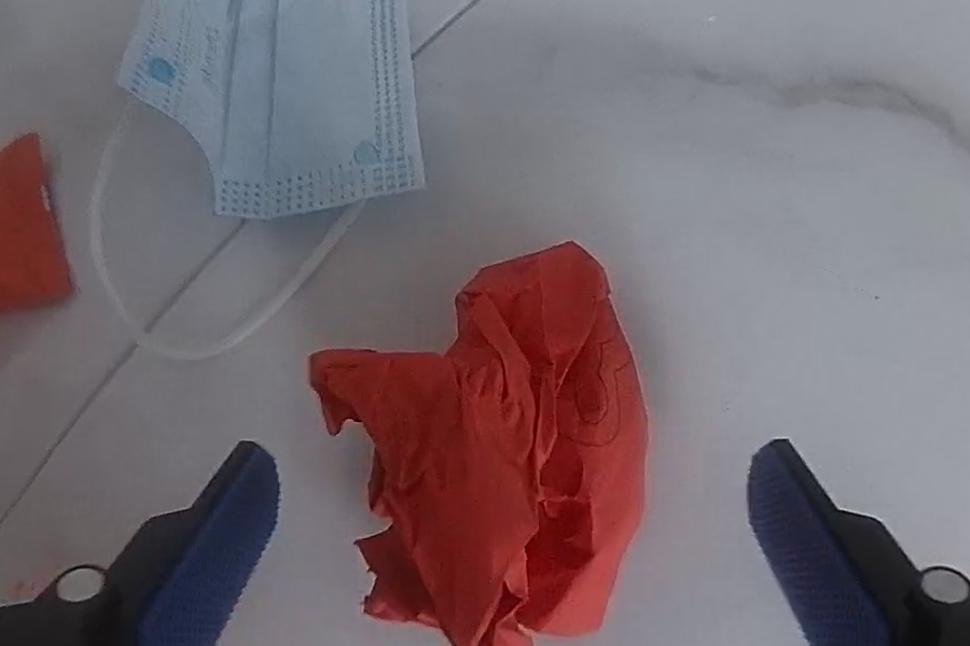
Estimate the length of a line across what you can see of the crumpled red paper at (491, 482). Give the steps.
Actual span ~ 5.0 cm
Edge pixels: (372, 511), (647, 446)
Span in the image = sqrt((647 - 372)**2 + (511 - 446)**2) = 283 px
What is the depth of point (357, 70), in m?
0.155
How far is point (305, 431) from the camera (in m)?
0.136
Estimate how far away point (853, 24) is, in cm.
14.9
